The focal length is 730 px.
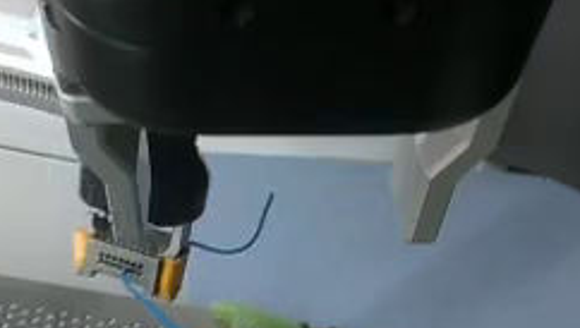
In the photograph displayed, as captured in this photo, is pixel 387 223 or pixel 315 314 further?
pixel 387 223

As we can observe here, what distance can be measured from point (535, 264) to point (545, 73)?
440 mm

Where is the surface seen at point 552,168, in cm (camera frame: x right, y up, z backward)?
(42.9, -0.9, -125.1)

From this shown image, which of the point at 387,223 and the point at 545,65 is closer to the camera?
the point at 387,223

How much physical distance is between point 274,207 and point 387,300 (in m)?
0.229

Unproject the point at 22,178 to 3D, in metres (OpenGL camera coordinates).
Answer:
(-0.402, -0.021, -1.065)

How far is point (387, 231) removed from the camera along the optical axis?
96.6 cm

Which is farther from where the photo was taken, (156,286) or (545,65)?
(545,65)

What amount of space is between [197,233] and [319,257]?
0.151 m

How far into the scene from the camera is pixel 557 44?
1253mm

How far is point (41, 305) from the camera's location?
1.923 feet

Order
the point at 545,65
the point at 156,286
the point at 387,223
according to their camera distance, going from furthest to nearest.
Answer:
the point at 545,65 > the point at 387,223 > the point at 156,286

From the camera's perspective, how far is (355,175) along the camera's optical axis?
3.664ft

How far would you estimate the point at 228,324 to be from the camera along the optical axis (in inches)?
25.12

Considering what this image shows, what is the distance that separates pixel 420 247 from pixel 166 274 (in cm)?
61.3

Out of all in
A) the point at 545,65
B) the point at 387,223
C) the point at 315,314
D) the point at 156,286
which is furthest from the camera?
the point at 545,65

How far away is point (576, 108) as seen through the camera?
4.009ft

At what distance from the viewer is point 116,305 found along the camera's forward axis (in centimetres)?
62.7

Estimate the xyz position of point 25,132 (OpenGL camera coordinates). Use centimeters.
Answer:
(-41.4, 4.9, -111.0)

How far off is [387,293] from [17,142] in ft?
1.949

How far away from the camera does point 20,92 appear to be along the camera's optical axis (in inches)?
11.85

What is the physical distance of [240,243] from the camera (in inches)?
34.51

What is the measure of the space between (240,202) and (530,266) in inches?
14.76
